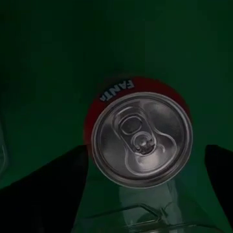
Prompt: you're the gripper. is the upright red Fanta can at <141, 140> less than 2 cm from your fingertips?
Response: yes

